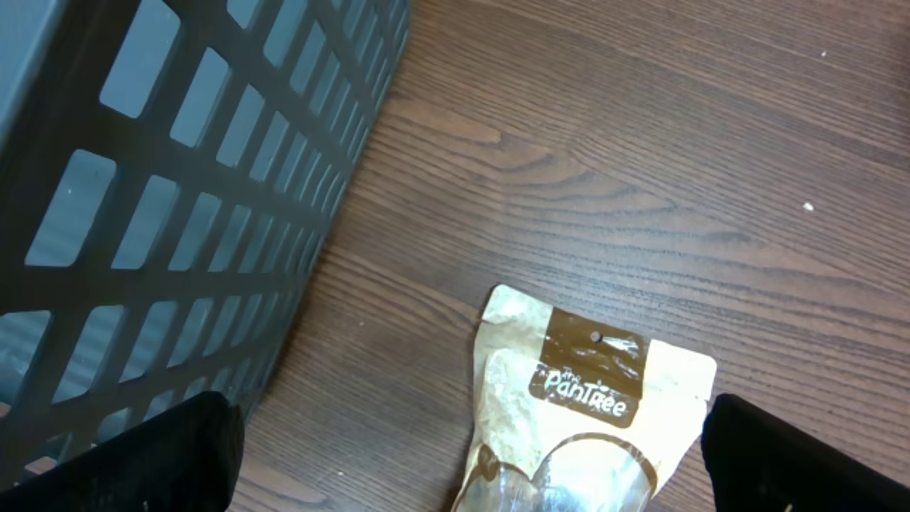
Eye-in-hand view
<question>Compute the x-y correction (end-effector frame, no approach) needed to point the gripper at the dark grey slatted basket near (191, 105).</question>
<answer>left: 0.071 metres, then up: 0.055 metres</answer>
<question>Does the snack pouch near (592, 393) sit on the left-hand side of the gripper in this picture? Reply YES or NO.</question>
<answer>NO</answer>
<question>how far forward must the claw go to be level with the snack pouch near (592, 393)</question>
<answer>0.160 metres</answer>
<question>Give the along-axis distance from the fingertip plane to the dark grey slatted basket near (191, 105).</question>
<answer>0.058 metres</answer>
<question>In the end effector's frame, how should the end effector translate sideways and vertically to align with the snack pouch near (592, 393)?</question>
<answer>right: 0.088 metres, then down: 0.139 metres</answer>
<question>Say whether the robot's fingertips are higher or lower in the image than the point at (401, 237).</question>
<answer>lower</answer>
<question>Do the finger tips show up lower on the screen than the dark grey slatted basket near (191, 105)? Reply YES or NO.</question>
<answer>YES</answer>
